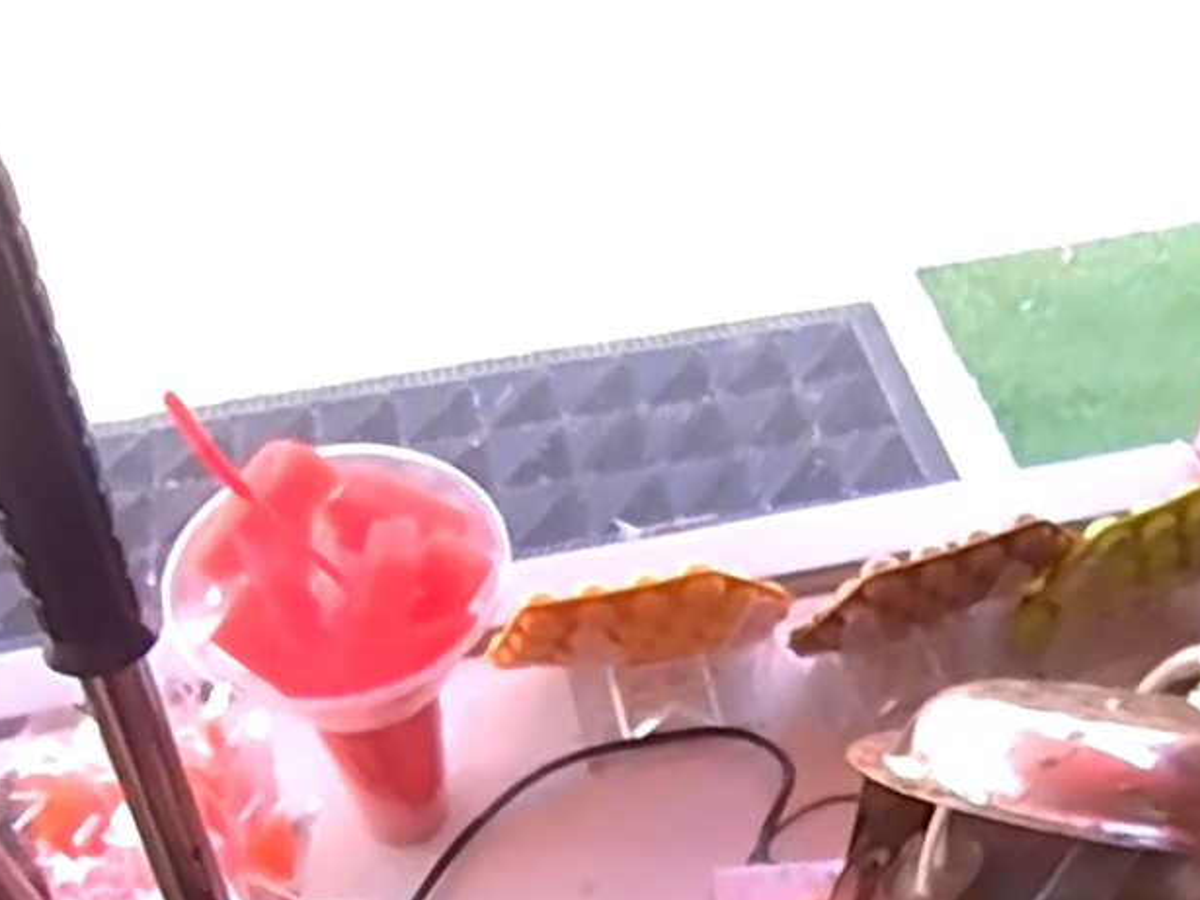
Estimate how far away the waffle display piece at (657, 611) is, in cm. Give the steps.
Edges: (486, 654), (790, 596)
Physical span: about 17.9 cm
Span in pixels = sqrt((790 - 486)^2 + (654 - 596)^2) = 309 px
Focal length: about 1370 px
Distance from the camera = focal length * physical span / span in pixels = 1370 * 17.9 / 309 = 79.4 cm
